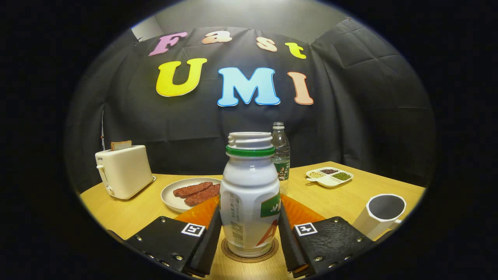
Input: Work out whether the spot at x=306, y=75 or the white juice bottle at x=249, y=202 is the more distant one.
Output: The spot at x=306, y=75
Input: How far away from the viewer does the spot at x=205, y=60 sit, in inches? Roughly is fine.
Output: 23 inches
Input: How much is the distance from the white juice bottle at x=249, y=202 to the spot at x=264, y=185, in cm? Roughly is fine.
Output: 2 centimetres
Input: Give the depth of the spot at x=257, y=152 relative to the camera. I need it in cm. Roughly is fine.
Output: 9 centimetres
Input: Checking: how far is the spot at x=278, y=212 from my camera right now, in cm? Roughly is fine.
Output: 10 centimetres
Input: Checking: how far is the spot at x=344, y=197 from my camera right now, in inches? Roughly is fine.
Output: 10 inches
